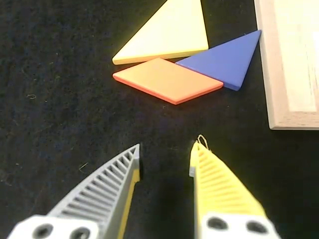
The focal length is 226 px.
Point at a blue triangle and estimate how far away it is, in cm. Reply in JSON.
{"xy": [226, 60], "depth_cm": 15.6}
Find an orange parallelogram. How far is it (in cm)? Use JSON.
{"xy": [167, 81], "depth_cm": 15.3}
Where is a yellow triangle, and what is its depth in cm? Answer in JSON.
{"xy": [169, 32], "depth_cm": 16.4}
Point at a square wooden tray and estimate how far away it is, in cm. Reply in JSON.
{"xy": [282, 74], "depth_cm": 15.2}
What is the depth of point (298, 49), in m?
0.157
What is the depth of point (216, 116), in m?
0.151
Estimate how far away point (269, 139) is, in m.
0.145
